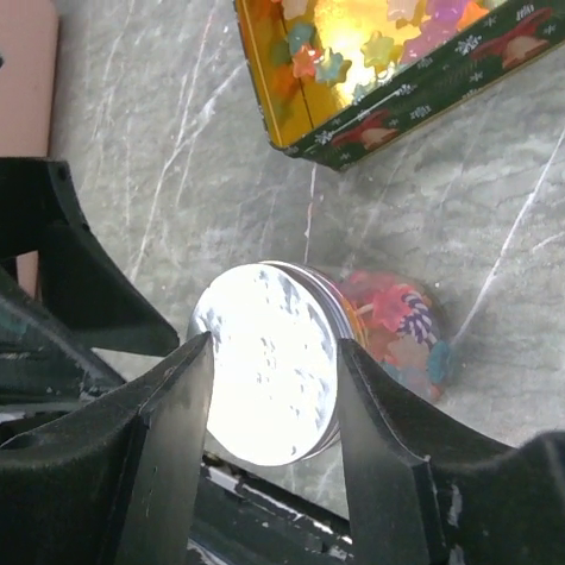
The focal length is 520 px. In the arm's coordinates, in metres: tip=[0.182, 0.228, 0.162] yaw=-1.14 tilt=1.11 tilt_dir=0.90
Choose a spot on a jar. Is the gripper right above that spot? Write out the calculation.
Jar: pixel (277, 312)
Spot straight below the gripper: (482, 333)
Gap right in the image: about -0.038 m
Gap up in the image: about 0.010 m
Image right, in the arm's axes = (cos(yaw), sin(yaw)) = (cos(-1.14), sin(-1.14)) = (0.418, -0.909)
Image up, in the arm's axes = (-sin(yaw), cos(yaw)) = (0.909, 0.418)
Move = gap right * image right + gap up * image up = -0.038 * (0.418, -0.909) + 0.010 * (0.909, 0.418) = (-0.007, 0.039) m
Target = tip + move = (0.182, 0.228) + (-0.007, 0.039) = (0.175, 0.267) m
Length of the move = sqrt((-0.007)^2 + 0.039^2) = 0.040 m
Lined up (within 0.02 m)? 0.040 >= 0.02, so no
